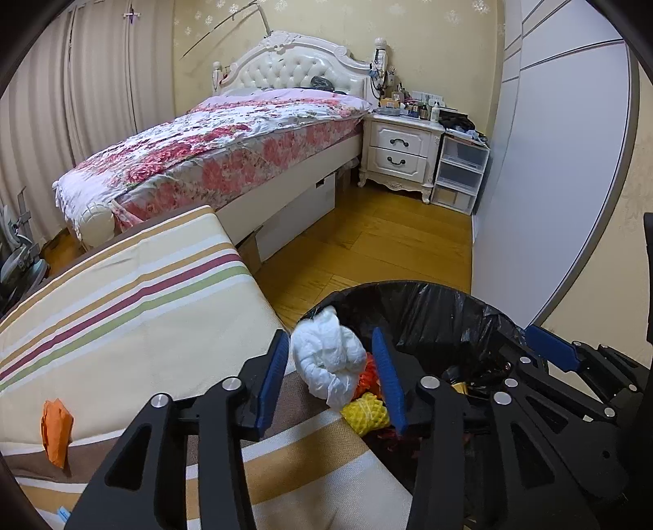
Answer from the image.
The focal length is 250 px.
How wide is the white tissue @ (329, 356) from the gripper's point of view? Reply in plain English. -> To grasp the white tissue @ (329, 356), the gripper must open about 3 centimeters.
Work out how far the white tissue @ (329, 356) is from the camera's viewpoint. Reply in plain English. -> From the viewpoint of this photo, the white tissue @ (329, 356) is 11 centimeters away.
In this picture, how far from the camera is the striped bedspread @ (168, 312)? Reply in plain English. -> The estimated depth of the striped bedspread @ (168, 312) from the camera is 16 centimeters.
